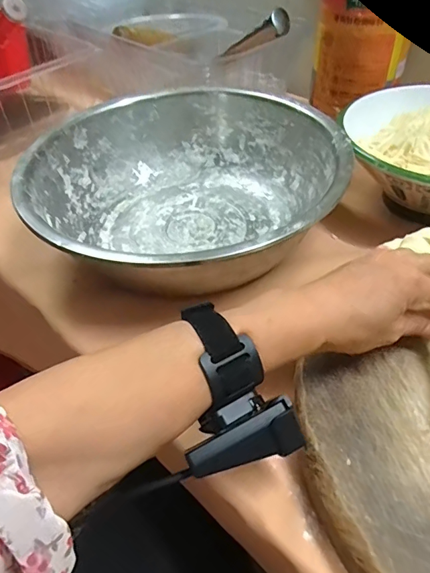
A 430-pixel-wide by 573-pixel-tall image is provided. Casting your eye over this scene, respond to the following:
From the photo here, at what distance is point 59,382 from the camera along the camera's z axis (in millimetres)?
224

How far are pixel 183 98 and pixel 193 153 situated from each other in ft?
0.239

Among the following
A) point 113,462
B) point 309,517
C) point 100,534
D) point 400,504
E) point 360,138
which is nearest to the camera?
point 113,462

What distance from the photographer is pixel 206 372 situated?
0.823ft

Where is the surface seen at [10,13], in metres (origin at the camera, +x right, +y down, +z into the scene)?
(-0.294, -0.393, 0.634)

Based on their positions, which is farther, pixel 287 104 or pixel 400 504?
pixel 287 104

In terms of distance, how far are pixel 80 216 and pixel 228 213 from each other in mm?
183

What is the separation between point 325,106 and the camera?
63.8 cm

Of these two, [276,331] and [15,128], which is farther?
[15,128]

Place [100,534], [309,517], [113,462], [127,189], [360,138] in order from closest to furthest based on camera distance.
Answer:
[113,462] < [309,517] < [100,534] < [360,138] < [127,189]

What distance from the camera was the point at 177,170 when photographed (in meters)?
0.622

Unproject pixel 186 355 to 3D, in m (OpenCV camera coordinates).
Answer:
(-0.016, 0.039, 0.251)

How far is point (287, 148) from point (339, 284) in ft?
1.032

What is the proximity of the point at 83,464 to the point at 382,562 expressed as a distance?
0.580 feet

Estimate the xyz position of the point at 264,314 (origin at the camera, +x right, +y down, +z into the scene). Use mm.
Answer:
(31, 18, 275)

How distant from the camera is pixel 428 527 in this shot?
0.262 meters

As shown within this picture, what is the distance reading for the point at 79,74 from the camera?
73.8 centimetres

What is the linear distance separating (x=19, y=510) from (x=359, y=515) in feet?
0.645

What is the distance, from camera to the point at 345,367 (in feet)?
1.125

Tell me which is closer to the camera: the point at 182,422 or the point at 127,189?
the point at 182,422

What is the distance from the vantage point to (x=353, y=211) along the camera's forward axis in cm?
53.2

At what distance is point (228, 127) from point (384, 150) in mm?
207

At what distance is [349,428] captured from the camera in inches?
12.07
